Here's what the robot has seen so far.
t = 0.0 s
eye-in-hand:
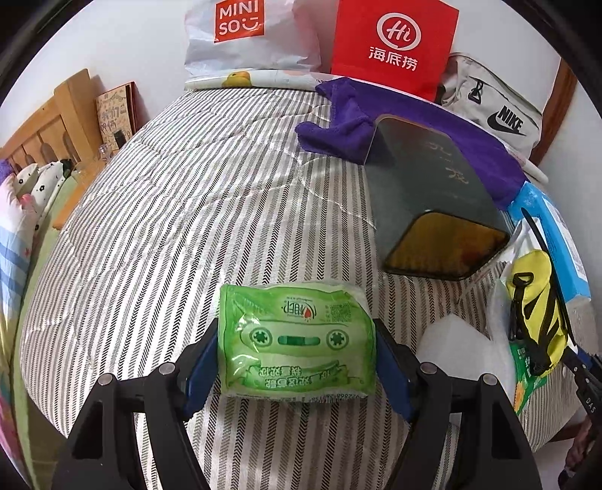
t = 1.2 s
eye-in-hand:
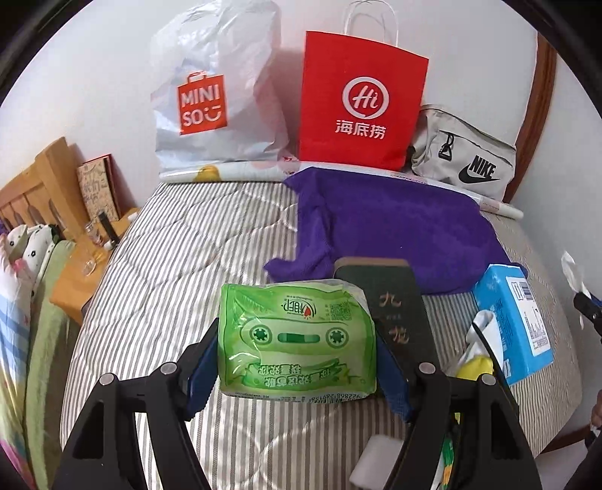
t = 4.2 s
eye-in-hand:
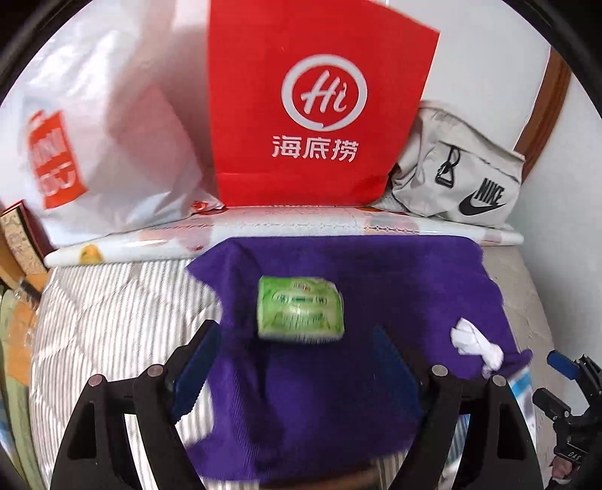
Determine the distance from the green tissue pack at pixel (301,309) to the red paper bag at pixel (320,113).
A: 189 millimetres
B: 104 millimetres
A
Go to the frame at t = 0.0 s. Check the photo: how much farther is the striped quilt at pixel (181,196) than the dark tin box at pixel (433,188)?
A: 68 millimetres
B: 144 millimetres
A
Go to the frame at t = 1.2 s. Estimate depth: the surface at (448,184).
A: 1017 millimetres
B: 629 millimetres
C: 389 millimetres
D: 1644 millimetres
C
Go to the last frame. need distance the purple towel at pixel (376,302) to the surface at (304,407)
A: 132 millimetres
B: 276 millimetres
A
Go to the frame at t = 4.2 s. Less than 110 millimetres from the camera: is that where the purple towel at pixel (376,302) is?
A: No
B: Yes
A
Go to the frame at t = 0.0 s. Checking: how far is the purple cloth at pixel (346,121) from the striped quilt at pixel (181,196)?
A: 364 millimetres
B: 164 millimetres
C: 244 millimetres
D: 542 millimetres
B
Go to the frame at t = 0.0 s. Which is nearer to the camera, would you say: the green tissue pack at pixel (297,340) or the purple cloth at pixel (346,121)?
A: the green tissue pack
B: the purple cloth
A
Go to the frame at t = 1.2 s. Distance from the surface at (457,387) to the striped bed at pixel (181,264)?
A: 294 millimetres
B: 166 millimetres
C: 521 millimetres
A
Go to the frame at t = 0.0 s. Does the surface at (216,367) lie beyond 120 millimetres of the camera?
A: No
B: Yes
A
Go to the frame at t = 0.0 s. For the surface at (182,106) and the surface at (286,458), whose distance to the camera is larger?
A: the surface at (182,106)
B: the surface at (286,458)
A
